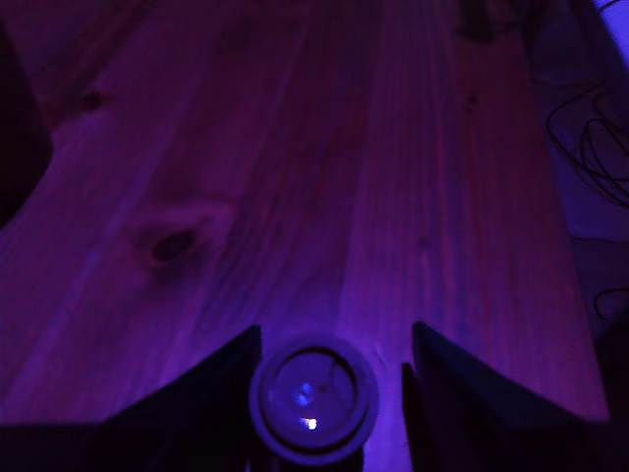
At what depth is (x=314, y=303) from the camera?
0.506ft

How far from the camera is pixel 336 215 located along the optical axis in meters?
0.179

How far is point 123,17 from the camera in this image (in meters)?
0.263

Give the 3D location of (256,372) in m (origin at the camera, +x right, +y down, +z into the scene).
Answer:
(-0.015, 0.032, 0.108)

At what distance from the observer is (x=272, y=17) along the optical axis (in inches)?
10.68

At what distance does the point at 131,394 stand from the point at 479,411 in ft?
0.328

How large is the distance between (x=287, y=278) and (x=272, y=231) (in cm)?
2.2

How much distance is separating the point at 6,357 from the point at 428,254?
5.73 inches

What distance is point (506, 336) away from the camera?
15.0 cm

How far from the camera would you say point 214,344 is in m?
0.144

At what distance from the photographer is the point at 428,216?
0.181 m

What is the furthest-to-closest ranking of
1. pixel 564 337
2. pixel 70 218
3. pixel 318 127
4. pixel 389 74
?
1. pixel 389 74
2. pixel 318 127
3. pixel 70 218
4. pixel 564 337

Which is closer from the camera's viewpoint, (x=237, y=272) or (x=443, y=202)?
(x=237, y=272)

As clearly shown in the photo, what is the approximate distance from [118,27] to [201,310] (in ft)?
0.640

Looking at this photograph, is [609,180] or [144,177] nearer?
[144,177]

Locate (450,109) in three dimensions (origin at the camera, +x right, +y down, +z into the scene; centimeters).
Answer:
(6.7, -6.6, 22.5)

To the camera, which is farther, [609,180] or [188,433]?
[609,180]

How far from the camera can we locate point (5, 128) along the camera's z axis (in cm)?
16.4

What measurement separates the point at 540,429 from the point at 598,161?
149.1cm

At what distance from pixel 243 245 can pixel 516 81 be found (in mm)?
179

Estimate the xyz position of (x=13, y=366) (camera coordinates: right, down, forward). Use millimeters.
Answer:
(-93, 39, 136)

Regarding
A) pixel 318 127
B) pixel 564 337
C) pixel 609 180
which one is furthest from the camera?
pixel 609 180

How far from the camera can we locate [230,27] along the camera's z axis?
0.262 m
